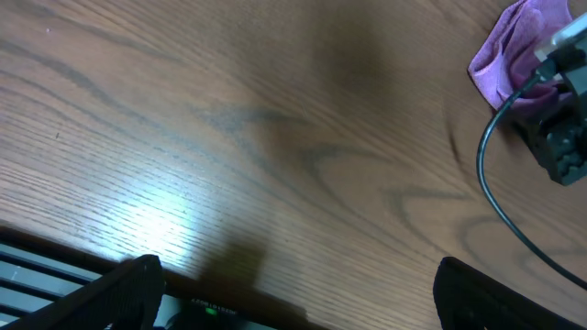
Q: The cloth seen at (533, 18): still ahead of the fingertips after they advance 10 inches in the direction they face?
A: yes
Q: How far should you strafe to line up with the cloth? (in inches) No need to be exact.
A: right 11 inches
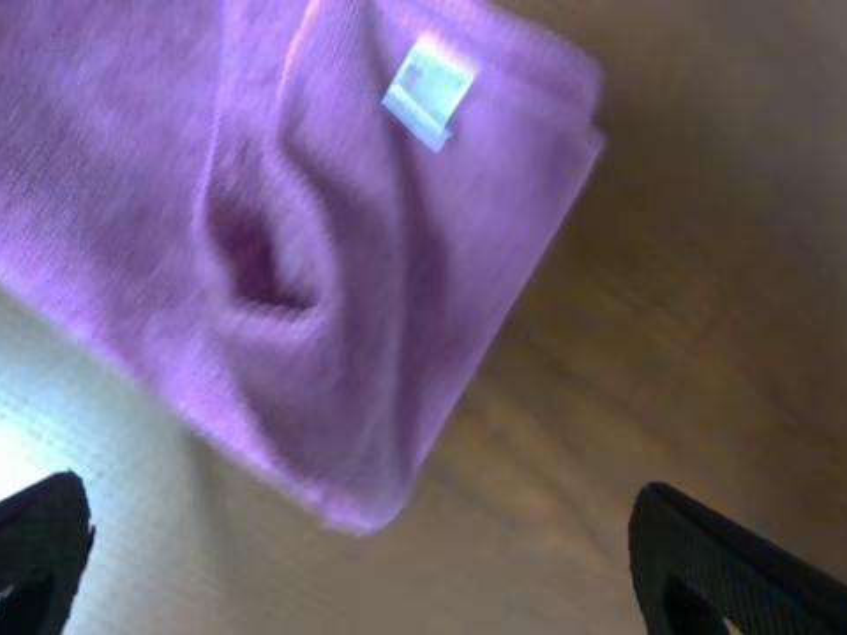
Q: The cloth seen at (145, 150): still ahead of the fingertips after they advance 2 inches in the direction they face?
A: yes
